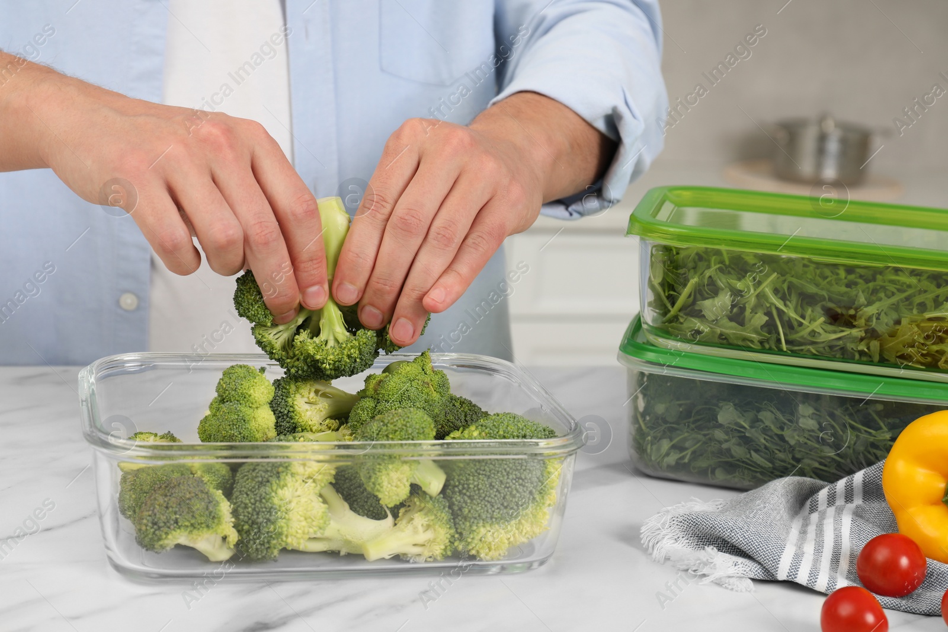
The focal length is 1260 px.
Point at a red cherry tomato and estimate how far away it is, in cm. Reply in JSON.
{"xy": [891, 565], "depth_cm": 54.2}
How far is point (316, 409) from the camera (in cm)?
60.1
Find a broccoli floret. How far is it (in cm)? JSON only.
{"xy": [314, 328], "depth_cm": 61.5}
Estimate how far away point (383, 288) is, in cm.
60.6
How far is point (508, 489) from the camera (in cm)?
54.3
